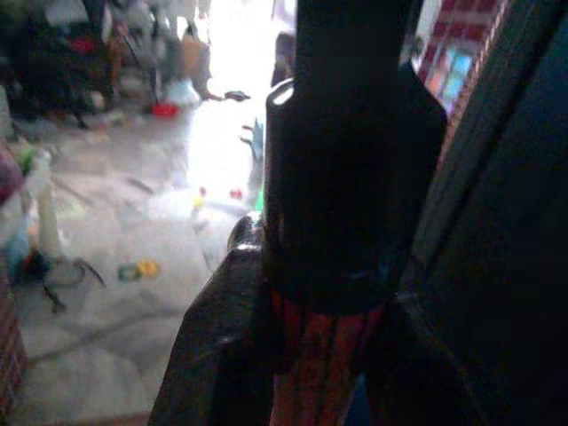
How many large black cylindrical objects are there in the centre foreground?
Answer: Just one
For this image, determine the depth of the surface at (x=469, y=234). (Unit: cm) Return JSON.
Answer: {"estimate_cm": 84.9}
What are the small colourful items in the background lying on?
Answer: A grey floor
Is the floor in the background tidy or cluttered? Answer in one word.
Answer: Cluttered
